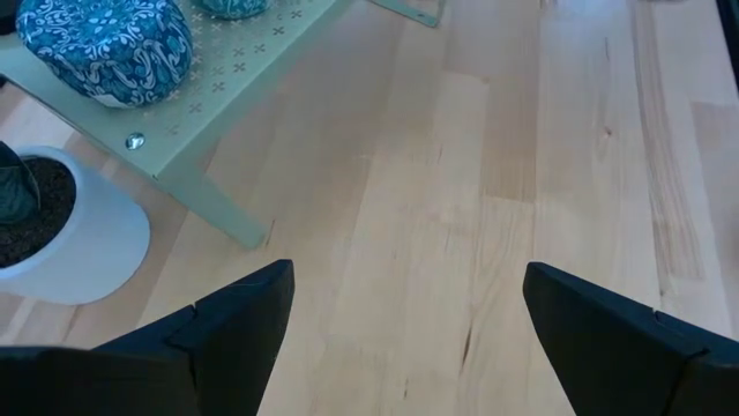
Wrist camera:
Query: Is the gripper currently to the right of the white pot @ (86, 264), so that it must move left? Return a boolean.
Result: True
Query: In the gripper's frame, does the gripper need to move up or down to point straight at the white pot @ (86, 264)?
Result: Down.
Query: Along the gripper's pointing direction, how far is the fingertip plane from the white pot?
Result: ~12 cm.
